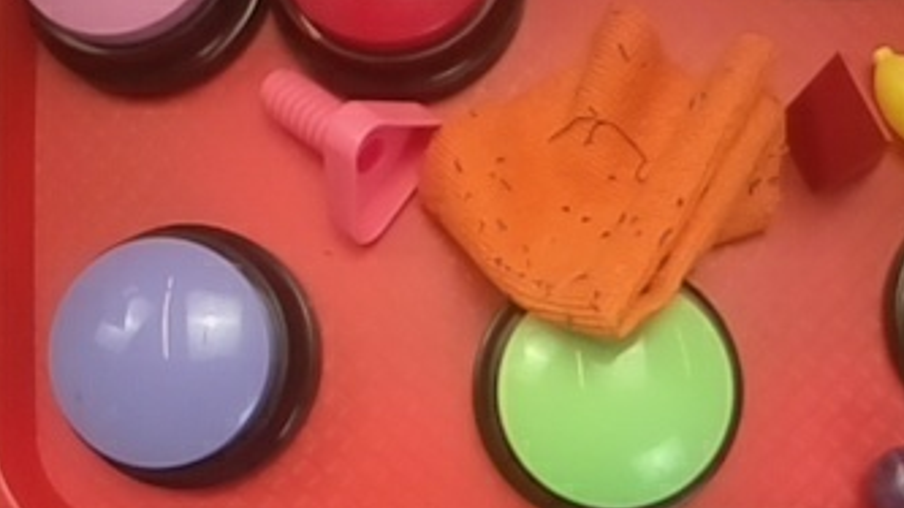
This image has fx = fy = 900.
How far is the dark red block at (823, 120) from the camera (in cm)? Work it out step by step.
Physical size ~ 3.4 cm
Edge pixels: (803, 86), (858, 180)
Size in pixels = sqrt((858 - 803)**2 + (180 - 86)**2) = 109 px
Distance = focal length * physical size / size in pixels = 900 * 3.4 / 109 = 28.1 cm
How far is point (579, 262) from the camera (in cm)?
25.5
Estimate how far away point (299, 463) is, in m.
0.295
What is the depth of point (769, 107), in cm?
26.4
